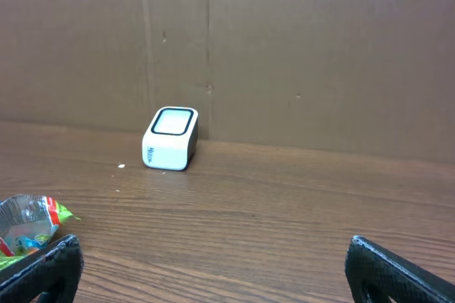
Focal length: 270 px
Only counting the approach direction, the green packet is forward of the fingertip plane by 170 mm.
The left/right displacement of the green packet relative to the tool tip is 221 mm left.
